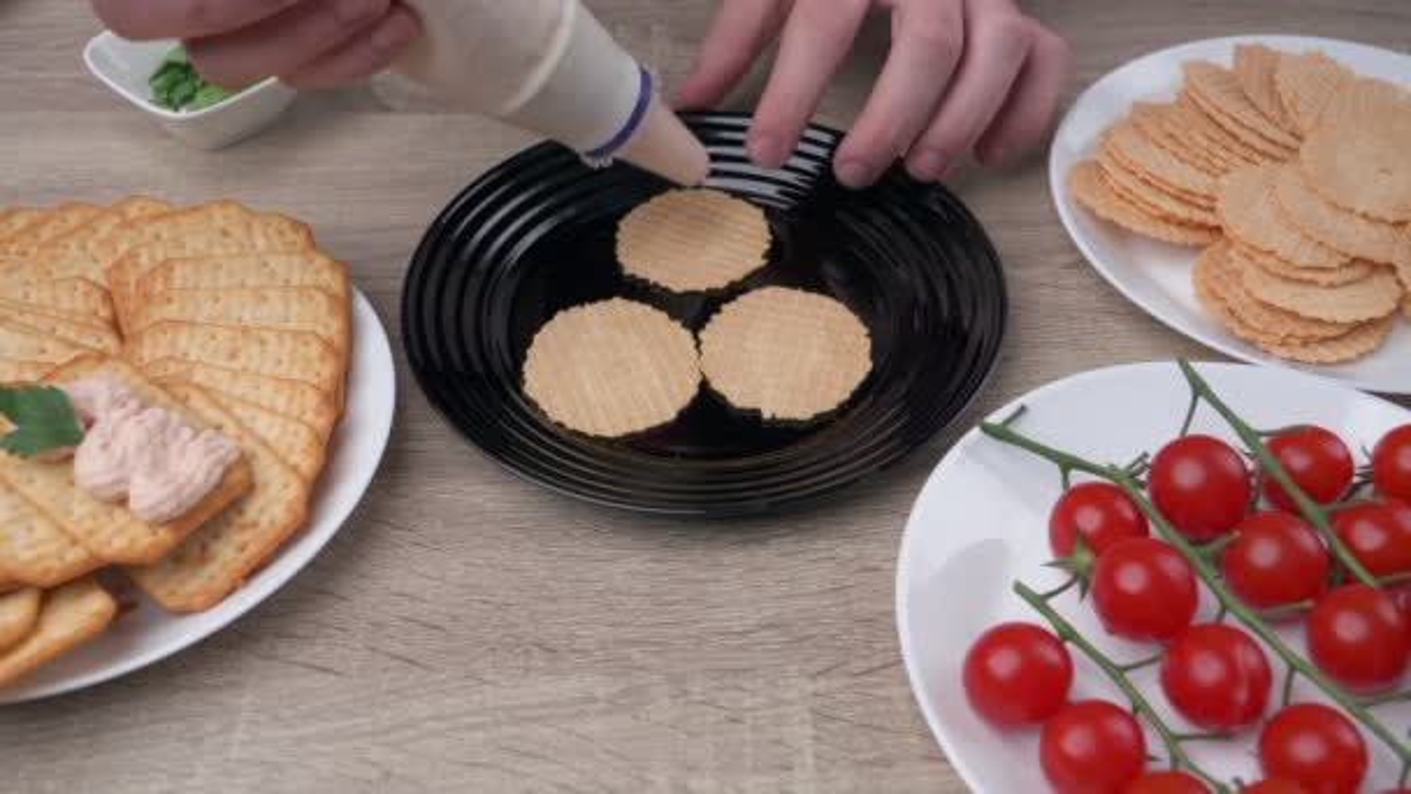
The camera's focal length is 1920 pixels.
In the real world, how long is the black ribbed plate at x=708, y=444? About 19.9 cm, I think.
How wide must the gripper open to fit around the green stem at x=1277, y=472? Looks like 0.4 cm.
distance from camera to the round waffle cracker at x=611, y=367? That's 62.2 cm.
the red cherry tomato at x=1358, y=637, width Somewhere near 3.0 cm.
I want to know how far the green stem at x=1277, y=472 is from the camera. The depth is 52.5 cm.
